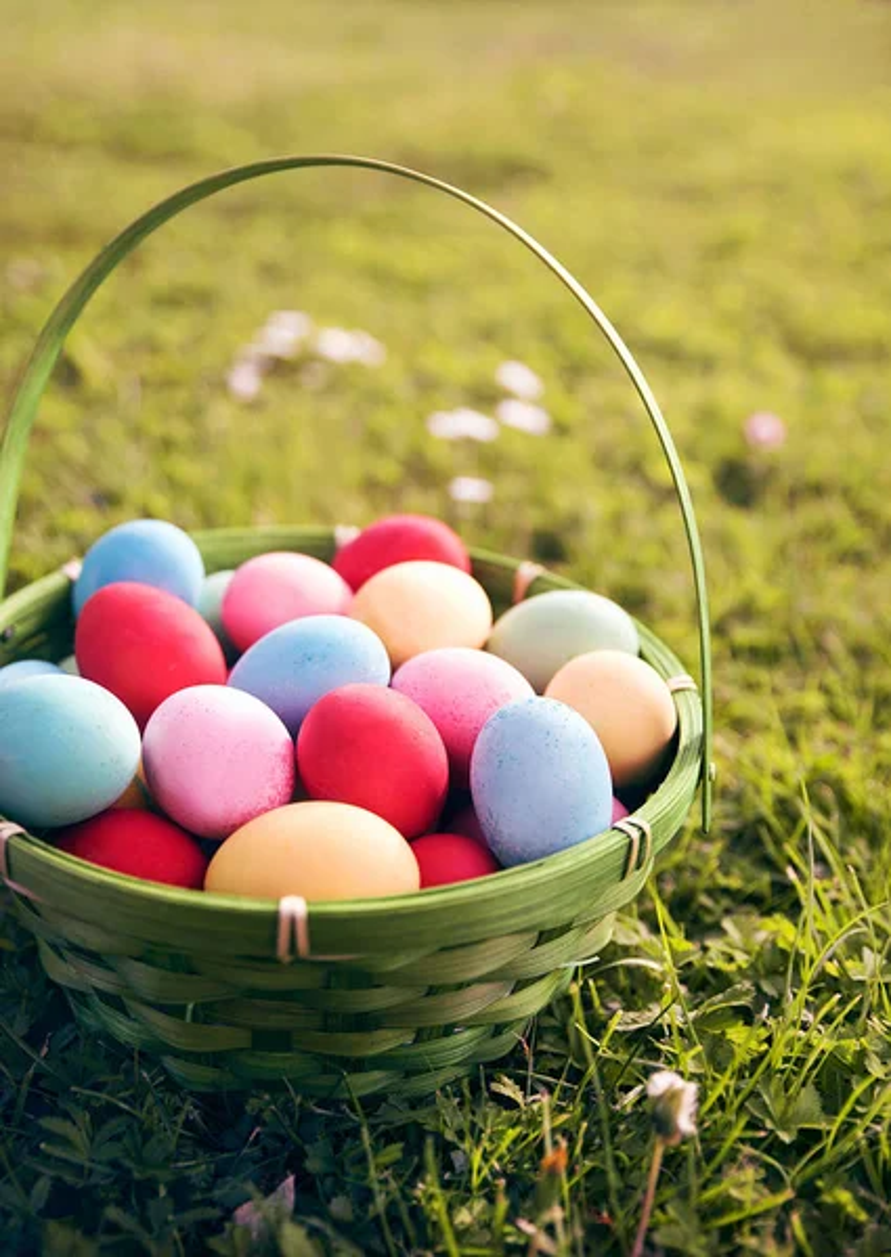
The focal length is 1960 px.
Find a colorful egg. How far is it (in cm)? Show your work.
Position in the image: (315, 855)
Endpoints: (210, 862), (411, 853)
Size in pixels = sqrt((411 - 210)**2 + (862 - 853)**2) = 201 px
Physical size ~ 5.8 cm
Distance = focal length * physical size / size in pixels = 1960 * 5.8 / 201 = 56.6 cm
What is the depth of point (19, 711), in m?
0.582
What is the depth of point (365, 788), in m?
0.592
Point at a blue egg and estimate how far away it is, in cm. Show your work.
Position in the image: (539, 780)
Endpoints: (537, 698), (539, 857)
Size in pixels = sqrt((539 - 537)**2 + (857 - 698)**2) = 159 px
Physical size ~ 4.8 cm
Distance = focal length * physical size / size in pixels = 1960 * 4.8 / 159 = 59.2 cm
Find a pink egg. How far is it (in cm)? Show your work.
Position in the image: (216, 759)
Endpoints: (151, 719), (290, 801)
Size in pixels = sqrt((290 - 151)**2 + (801 - 719)**2) = 161 px
Physical size ~ 4.9 cm
Distance = focal length * physical size / size in pixels = 1960 * 4.9 / 161 = 59.7 cm
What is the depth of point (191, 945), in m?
0.527
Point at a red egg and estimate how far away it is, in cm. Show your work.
Position in the image: (376, 757)
Endpoints: (311, 711), (441, 803)
Size in pixels = sqrt((441 - 311)**2 + (803 - 711)**2) = 159 px
Physical size ~ 4.8 cm
Distance = focal length * physical size / size in pixels = 1960 * 4.8 / 159 = 59.2 cm
